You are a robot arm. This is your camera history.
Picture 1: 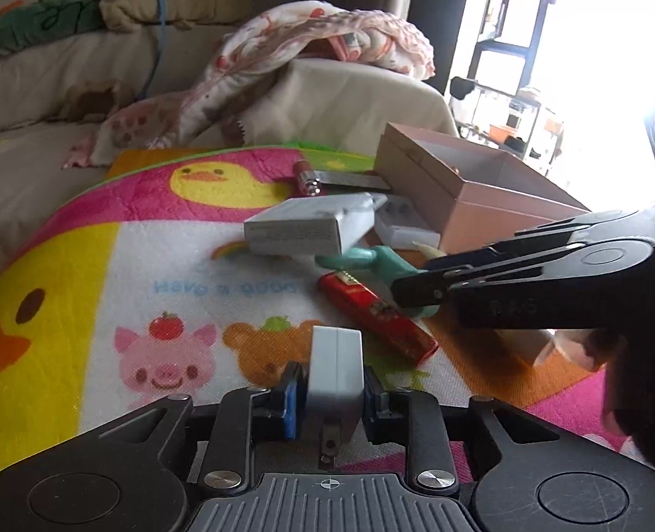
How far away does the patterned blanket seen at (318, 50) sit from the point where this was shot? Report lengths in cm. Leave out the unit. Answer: 48.8
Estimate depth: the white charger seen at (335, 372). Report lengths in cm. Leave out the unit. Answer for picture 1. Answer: 12.5
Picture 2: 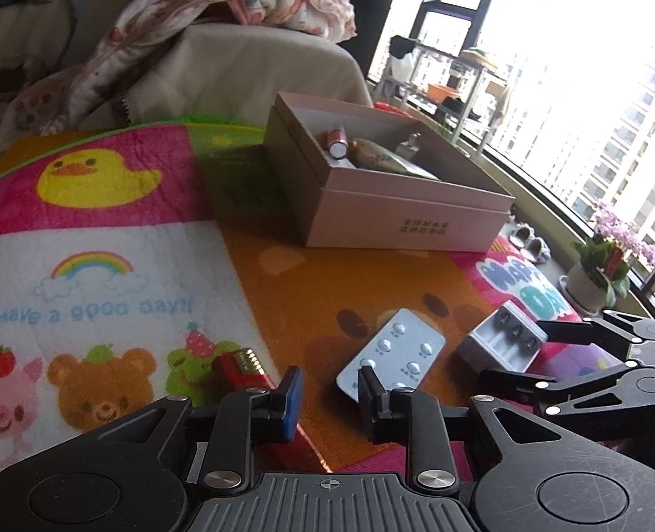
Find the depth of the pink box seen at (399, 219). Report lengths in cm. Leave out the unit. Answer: 28.3
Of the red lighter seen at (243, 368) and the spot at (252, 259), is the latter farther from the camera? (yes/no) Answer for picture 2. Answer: yes
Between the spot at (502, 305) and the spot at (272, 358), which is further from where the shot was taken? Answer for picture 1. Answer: spot at (272, 358)
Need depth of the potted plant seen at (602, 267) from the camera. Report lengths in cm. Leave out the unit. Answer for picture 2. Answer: 135.5
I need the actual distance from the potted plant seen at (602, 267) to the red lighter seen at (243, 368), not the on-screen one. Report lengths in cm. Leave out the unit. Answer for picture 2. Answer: 179.7
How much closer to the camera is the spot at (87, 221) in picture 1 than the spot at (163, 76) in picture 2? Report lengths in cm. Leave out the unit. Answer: 12.1
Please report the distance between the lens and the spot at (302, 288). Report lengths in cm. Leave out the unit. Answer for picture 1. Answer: 22.6
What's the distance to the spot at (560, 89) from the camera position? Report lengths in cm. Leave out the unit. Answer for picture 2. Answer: 184.8
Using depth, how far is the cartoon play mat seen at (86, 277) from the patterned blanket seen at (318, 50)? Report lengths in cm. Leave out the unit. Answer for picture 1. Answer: 47.1
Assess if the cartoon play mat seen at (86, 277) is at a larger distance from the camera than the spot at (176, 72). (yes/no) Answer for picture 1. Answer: no
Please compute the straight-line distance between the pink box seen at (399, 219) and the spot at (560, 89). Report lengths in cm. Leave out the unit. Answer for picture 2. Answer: 246.8
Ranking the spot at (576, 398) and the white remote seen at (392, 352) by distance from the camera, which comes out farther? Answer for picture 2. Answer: white remote seen at (392, 352)
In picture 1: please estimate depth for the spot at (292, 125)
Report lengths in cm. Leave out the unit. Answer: 48.5
